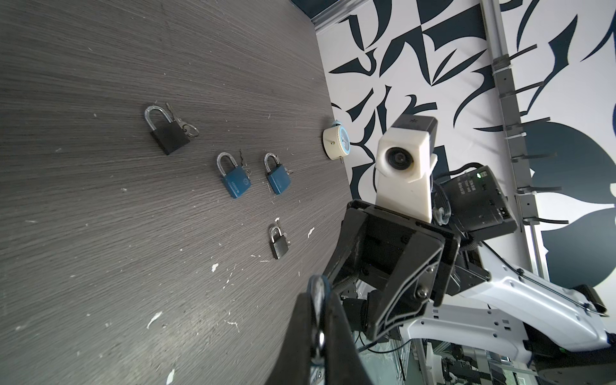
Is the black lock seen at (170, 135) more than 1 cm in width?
Yes.
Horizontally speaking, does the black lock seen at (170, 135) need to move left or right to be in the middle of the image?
right
